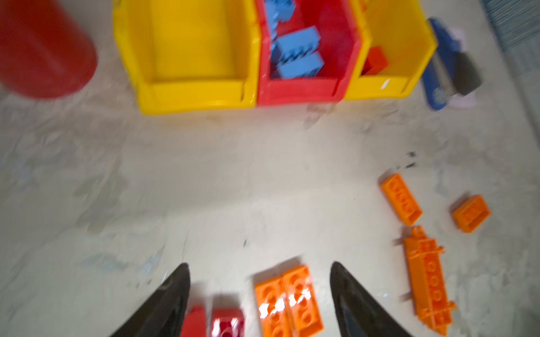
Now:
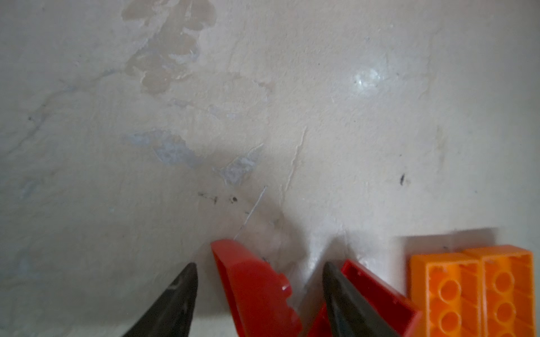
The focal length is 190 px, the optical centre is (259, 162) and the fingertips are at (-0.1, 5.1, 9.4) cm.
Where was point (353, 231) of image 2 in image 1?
[222, 280]
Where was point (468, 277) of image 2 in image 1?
[282, 287]
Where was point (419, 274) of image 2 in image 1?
[258, 294]
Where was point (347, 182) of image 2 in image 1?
[214, 253]
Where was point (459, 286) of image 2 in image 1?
[276, 294]
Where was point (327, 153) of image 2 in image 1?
[201, 240]
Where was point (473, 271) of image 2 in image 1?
[282, 284]
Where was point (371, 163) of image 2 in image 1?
[227, 239]
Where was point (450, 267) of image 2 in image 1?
[272, 285]
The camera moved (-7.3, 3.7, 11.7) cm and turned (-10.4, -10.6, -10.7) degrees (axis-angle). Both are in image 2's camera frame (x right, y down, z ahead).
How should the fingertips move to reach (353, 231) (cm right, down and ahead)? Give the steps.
Same point in image 1: (222, 280)
Lens distortion: small
With the camera's turn undone = (222, 280) rotated by (10.4, 10.6, 10.7) degrees = (243, 230)
Disparity in x = 243 − 353 = -110 px
Pixels from centre = 243 − 259 = -16 px
Depth = (focal length × move right − pixels from centre × move ahead) ÷ disparity = (190 × (-7.3) − (-16) × 11.7) ÷ (-110) = (-1387 − (-187.2)) ÷ (-110) = -1199.8 ÷ (-110) = 10.9 cm
Right of the camera ≈ 5.4 cm
Down from the camera ≈ 3.8 cm
Offset = (right, down, depth) − fingertips = (5.4, 3.8, 10.9) − (-0.1, 5.1, 9.4) = (5.5, -1.3, 1.5) cm
Would the fingertips close on that exact spot? no
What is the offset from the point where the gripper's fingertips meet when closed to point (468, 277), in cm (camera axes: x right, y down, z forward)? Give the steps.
Same point in image 1: (282, 287)
Lens distortion: small
With the camera's turn undone = (282, 287) rotated by (10.4, 10.6, 10.7) degrees = (295, 250)
Disparity in x = 295 − 468 = -173 px
Pixels from centre = 295 − 259 = 36 px
Depth = (focal length × move right − pixels from centre × move ahead) ÷ disparity = (190 × (-7.3) − 36 × 11.7) ÷ (-173) = (-1387 − 421.2) ÷ (-173) = -1808.2 ÷ (-173) = 10.5 cm
Right of the camera ≈ 11.6 cm
Down from the camera ≈ 6.0 cm
Offset = (right, down, depth) − fingertips = (11.6, 6.0, 10.5) − (-0.1, 5.1, 9.4) = (11.7, 0.9, 1.1) cm
Would the fingertips close on that exact spot? no
